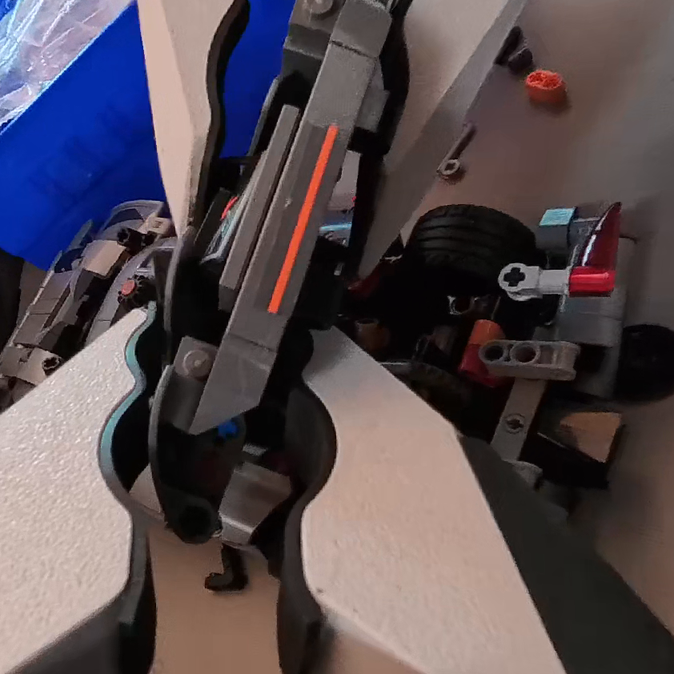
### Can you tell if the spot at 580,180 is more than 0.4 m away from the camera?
no

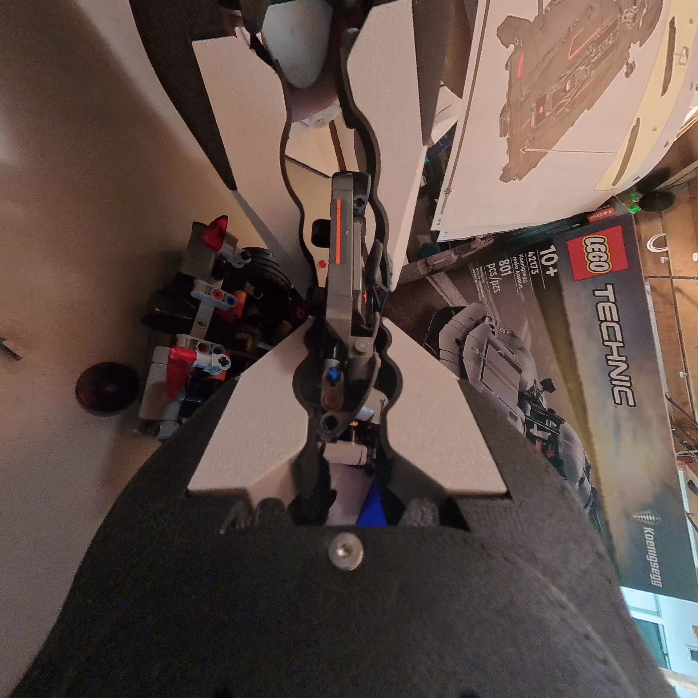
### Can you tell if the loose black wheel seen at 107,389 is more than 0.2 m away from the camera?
no

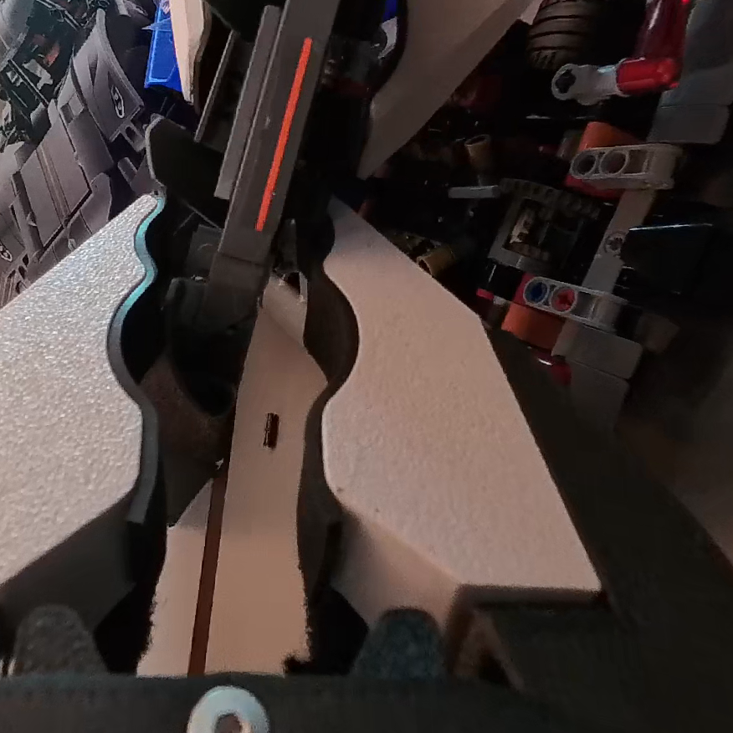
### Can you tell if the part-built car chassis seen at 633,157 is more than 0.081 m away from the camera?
yes

